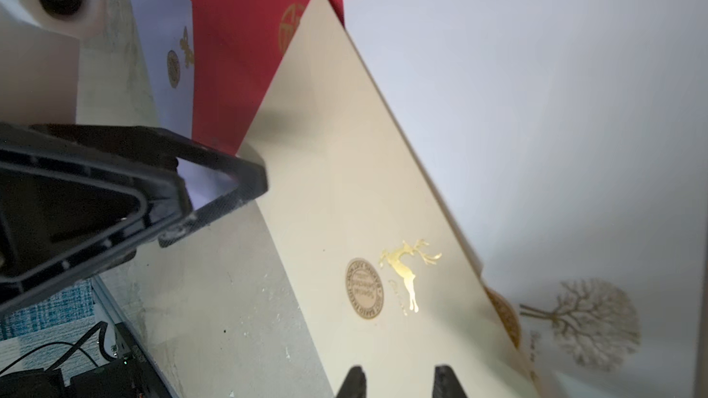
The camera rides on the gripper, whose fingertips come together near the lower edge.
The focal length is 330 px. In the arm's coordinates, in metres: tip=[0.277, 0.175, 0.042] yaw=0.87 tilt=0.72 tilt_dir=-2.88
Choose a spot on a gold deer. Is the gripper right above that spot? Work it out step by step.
Gold deer: at (406, 273)
Spot straight below the gripper: (449, 348)
Offset right in the picture ≈ -0.019 m
Offset up in the picture ≈ 0.024 m
Picture right, in the arm's axes = (cos(yaw), sin(yaw)) = (cos(0.87), sin(0.87)) = (0.645, 0.764)
Picture up, in the arm's axes = (-sin(yaw), cos(yaw)) = (-0.764, 0.645)
Move = offset right × picture right + offset up × picture up = -0.019 × (0.645, 0.764) + 0.024 × (-0.764, 0.645) = (-0.031, 0.001) m
Goal = tip + move = (0.277, 0.175) + (-0.031, 0.001) = (0.246, 0.176) m
Distance to move = √((-0.031)² + 0.001²) = 0.031 m
Lined up (within 0.02 m)? 0.031 ≥ 0.02, so no
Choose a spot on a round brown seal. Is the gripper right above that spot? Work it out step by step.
Round brown seal: at (364, 288)
Spot straight below the gripper: (449, 348)
Offset right in the picture ≈ -0.043 m
Offset up in the picture ≈ 0.014 m
Picture right, in the arm's axes = (cos(yaw), sin(yaw)) = (cos(0.87), sin(0.87)) = (0.645, 0.764)
Picture up, in the arm's axes = (-sin(yaw), cos(yaw)) = (-0.764, 0.645)
Move = offset right × picture right + offset up × picture up = -0.043 × (0.645, 0.764) + 0.014 × (-0.764, 0.645) = (-0.038, -0.024) m
Goal = tip + move = (0.277, 0.175) + (-0.038, -0.024) = (0.239, 0.151) m
Distance to move = √((-0.038)² + (-0.024)²) = 0.045 m
Lined up (within 0.02 m)? 0.045 ≥ 0.02, so no
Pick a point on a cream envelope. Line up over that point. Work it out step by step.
Cream envelope: at (341, 161)
Spot straight below the gripper: (449, 348)
Offset right in the picture ≈ -0.053 m
Offset up in the picture ≈ 0.065 m
Picture right, in the arm's axes = (cos(yaw), sin(yaw)) = (cos(0.87), sin(0.87)) = (0.645, 0.764)
Picture up, in the arm's axes = (-sin(yaw), cos(yaw)) = (-0.764, 0.645)
Move = offset right × picture right + offset up × picture up = -0.053 × (0.645, 0.764) + 0.065 × (-0.764, 0.645) = (-0.084, 0.001) m
Goal = tip + move = (0.277, 0.175) + (-0.084, 0.001) = (0.193, 0.176) m
Distance to move = √((-0.084)² + 0.001²) = 0.084 m
Lined up before the move (within 0.02 m)? 0.084 ≥ 0.02, so no
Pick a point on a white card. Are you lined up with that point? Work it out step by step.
White card: at (541, 121)
Spot straight below the gripper: (449, 348)
Offset right in the picture ≈ 0.030 m
Offset up in the picture ≈ 0.074 m
Picture right, in the arm's axes = (cos(yaw), sin(yaw)) = (cos(0.87), sin(0.87)) = (0.645, 0.764)
Picture up, in the arm's axes = (-sin(yaw), cos(yaw)) = (-0.764, 0.645)
Move = offset right × picture right + offset up × picture up = 0.030 × (0.645, 0.764) + 0.074 × (-0.764, 0.645) = (-0.037, 0.071) m
Goal = tip + move = (0.277, 0.175) + (-0.037, 0.071) = (0.240, 0.246) m
Distance to move = √((-0.037)² + 0.071²) = 0.080 m
Lined up (within 0.02 m)? 0.080 ≥ 0.02, so no
